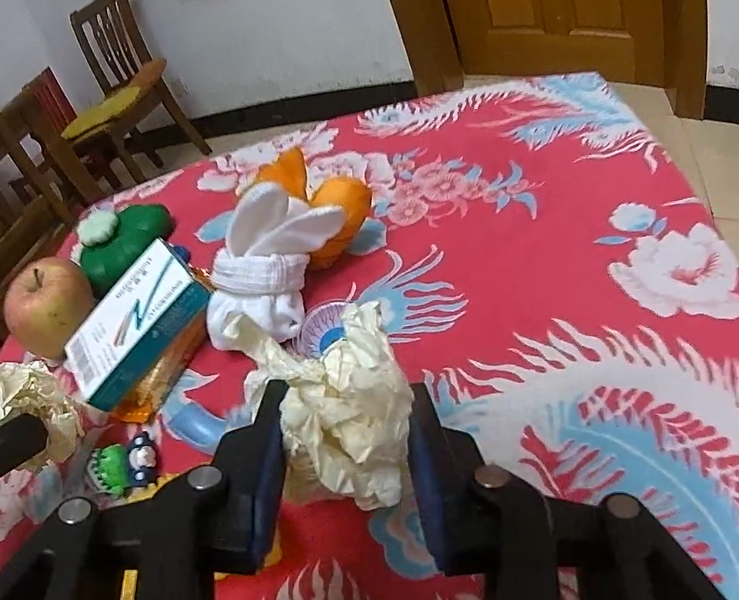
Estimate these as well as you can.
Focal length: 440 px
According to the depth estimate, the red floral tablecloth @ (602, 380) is 15.5 cm from the camera.
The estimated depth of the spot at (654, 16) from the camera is 99.7 cm.
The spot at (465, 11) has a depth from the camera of 132.4 cm.
